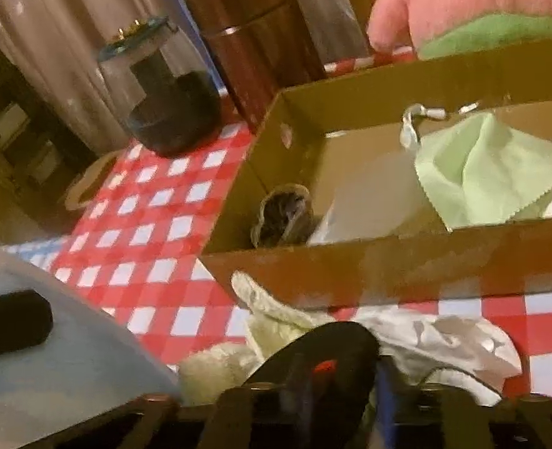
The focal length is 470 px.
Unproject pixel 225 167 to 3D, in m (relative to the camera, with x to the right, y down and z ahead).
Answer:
(-0.056, -0.062, 0.514)

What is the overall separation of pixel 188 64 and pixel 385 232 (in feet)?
1.250

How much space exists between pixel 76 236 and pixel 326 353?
0.486 meters

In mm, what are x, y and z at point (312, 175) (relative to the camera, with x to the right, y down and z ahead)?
(33, -45, 429)

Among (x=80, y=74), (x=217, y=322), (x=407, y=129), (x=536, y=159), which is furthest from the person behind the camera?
(x=80, y=74)

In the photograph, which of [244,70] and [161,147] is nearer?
[244,70]

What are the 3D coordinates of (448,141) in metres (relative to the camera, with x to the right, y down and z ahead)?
(0.119, -0.060, 0.308)

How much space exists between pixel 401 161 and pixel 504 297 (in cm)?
12.7

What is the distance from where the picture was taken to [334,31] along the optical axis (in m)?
1.390

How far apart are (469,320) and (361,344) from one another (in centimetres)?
11.2

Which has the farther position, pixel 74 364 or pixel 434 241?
pixel 434 241

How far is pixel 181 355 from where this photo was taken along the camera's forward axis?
350 millimetres

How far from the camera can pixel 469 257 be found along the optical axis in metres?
0.242

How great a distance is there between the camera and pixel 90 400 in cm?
13.8

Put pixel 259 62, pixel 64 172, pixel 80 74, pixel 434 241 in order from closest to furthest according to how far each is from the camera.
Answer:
pixel 434 241, pixel 259 62, pixel 80 74, pixel 64 172

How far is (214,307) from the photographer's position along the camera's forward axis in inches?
14.60

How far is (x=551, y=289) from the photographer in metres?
0.245

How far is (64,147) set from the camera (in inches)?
86.52

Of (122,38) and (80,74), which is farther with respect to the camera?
(80,74)

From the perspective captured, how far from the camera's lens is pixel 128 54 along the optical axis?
1.655 ft

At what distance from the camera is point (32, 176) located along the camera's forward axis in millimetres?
2046

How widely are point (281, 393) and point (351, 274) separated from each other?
179mm

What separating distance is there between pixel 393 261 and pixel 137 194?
15.31 inches
